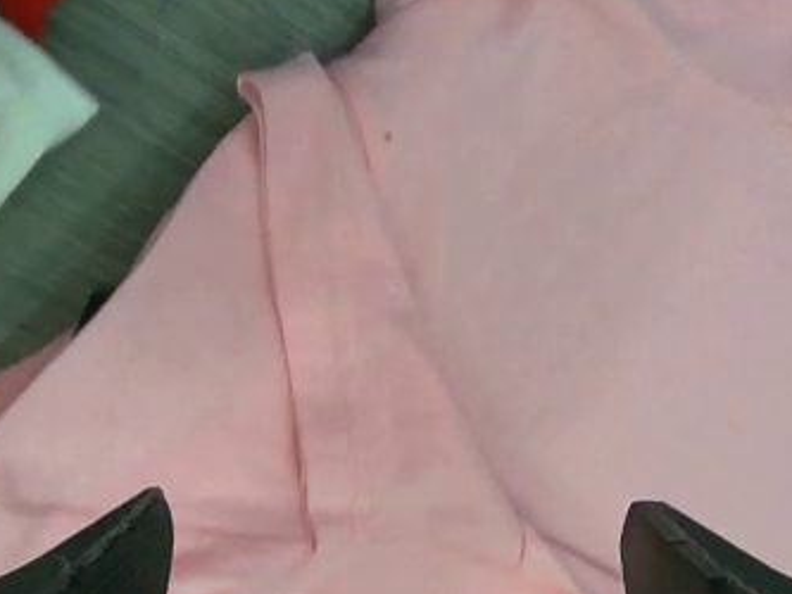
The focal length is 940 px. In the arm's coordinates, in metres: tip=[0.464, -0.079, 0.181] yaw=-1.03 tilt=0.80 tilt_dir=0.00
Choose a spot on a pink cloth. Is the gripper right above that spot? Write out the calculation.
Pink cloth: at (543, 264)
Where the gripper would land: (160, 362)
Gap right in the image ≈ 0.139 m
Gap up in the image ≈ 0.025 m
Image right, in the arm's axes = (cos(yaw), sin(yaw)) = (cos(-1.03), sin(-1.03)) = (0.515, -0.857)
Image up, in the arm's axes = (-sin(yaw), cos(yaw)) = (0.857, 0.515)
Move = gap right × image right + gap up × image up = 0.139 × (0.515, -0.857) + 0.025 × (0.857, 0.515) = (0.093, -0.106) m
Goal = tip + move = (0.464, -0.079) + (0.093, -0.106) = (0.557, -0.185) m
Length of the move = √(0.093² + (-0.106)²) = 0.141 m
Lined up (within 0.02 m)? 0.141 ≥ 0.02, so no
